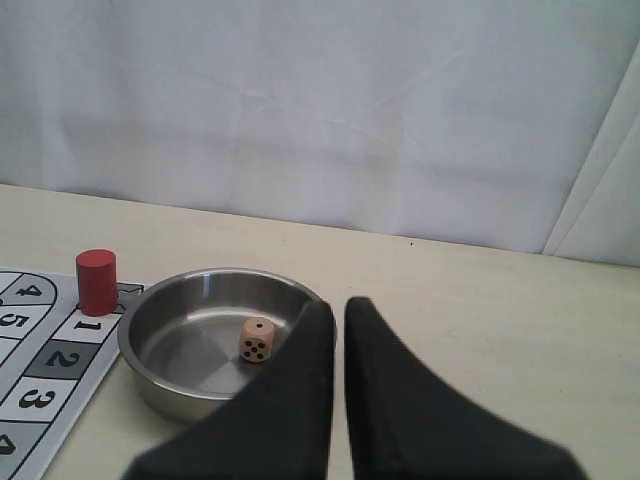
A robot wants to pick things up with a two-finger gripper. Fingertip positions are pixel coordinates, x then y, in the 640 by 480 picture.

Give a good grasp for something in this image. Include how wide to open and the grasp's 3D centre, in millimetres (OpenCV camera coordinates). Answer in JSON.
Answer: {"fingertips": [[109, 332], [178, 331]], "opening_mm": 58, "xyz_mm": [-155, 99, 440]}

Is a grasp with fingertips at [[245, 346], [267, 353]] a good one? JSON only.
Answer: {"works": false, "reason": "too_narrow"}

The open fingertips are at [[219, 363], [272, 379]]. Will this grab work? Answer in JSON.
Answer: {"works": false, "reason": "misses"}

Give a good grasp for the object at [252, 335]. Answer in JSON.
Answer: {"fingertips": [[227, 347], [283, 350]]}

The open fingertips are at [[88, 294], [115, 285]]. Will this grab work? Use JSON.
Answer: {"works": false, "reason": "too_narrow"}

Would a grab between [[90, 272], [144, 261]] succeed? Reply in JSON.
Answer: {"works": false, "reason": "slips"}

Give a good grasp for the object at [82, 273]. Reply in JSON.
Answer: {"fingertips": [[64, 288], [128, 282]]}

